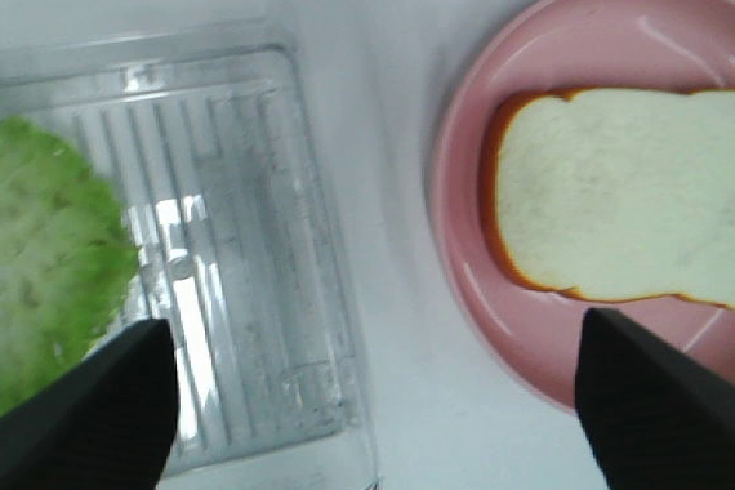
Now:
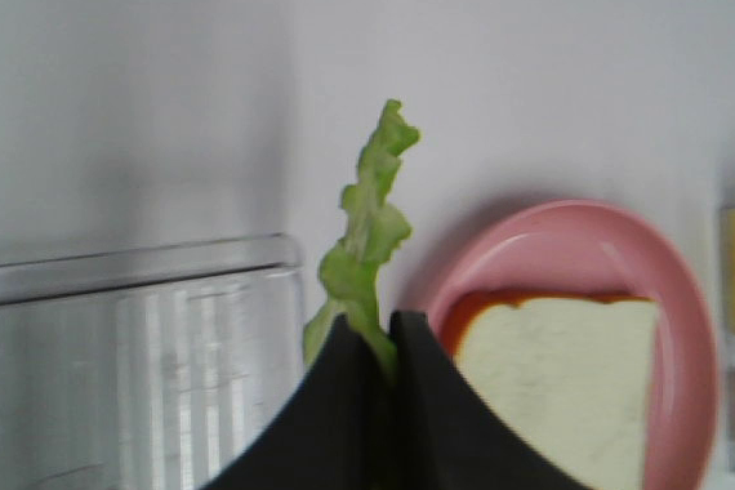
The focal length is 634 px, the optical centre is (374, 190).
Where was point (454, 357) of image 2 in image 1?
[497, 153]
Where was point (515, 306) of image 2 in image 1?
[566, 98]
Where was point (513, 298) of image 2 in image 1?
[565, 91]
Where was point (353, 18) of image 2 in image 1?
out of view
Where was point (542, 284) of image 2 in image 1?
[609, 80]
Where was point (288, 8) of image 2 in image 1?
out of view
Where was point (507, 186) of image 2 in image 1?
out of view
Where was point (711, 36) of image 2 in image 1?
out of view
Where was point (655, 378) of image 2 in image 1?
out of view
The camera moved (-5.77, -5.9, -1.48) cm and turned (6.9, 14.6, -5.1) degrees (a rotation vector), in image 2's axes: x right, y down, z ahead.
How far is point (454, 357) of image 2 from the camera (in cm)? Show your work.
Same point in image 1: (497, 153)
Lens distortion: small
With the camera's turn undone = (497, 153) rotated by (-6.9, -14.6, 5.1) degrees = (333, 233)
Shift in y = 233 - 357 = -124 px
Pixels from centre = 233 - 190 = 43 px
Depth = (focal length * move down - pixels from centre * move ahead) / shift = (634 * (-5.9) - 43 * (-1.48)) / (-124) = (-3740.6 - (-63.64)) / (-124) = -3676.96 / (-124) = 29.7 cm
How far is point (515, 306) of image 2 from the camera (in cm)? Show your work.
Same point in image 1: (566, 98)
Lens distortion: small
With the camera's turn undone = (566, 98) rotated by (-6.9, -14.6, 5.1) degrees = (402, 187)
Shift in y = 187 - 306 = -119 px
Pixels from centre = 187 - 190 = -3 px
Depth = (focal length * move down - pixels from centre * move ahead) / shift = (634 * (-5.9) - (-3) * (-1.48)) / (-119) = (-3740.6 - 4.44) / (-119) = -3745.04 / (-119) = 31.5 cm
